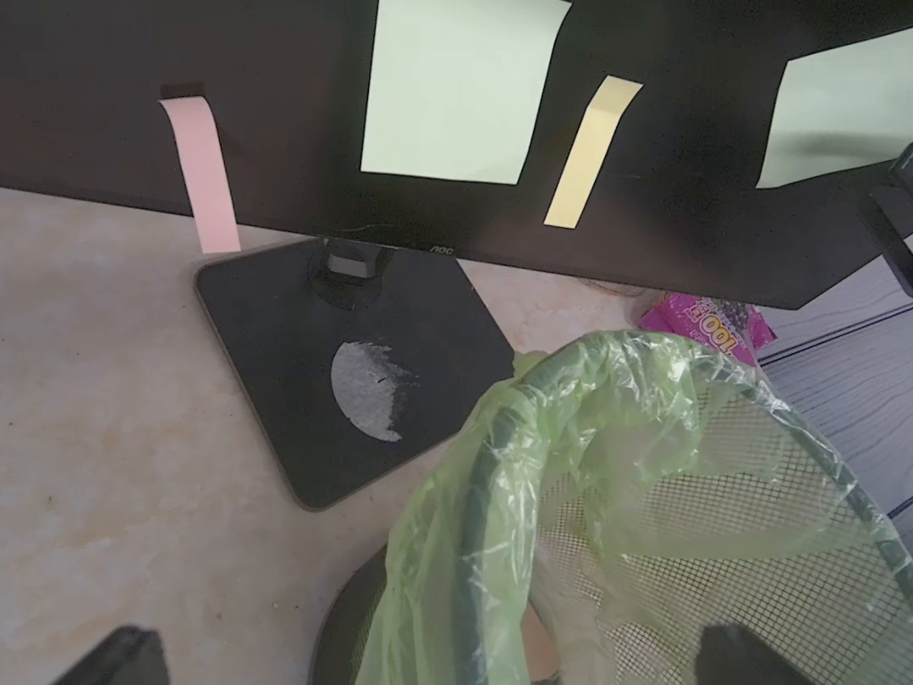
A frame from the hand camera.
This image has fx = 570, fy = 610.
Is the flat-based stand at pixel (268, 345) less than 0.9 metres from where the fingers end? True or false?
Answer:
true
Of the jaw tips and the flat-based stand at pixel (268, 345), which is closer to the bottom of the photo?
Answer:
the jaw tips
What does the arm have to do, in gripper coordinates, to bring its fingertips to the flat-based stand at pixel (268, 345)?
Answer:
0.108 metres left, 0.139 metres down, 0.323 metres forward
